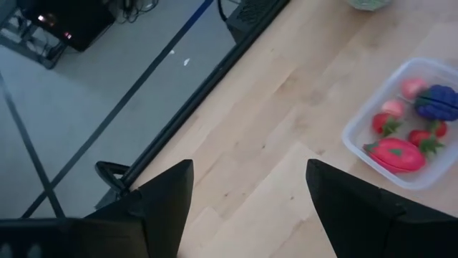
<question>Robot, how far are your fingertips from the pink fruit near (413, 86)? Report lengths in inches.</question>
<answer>14.3 in</answer>
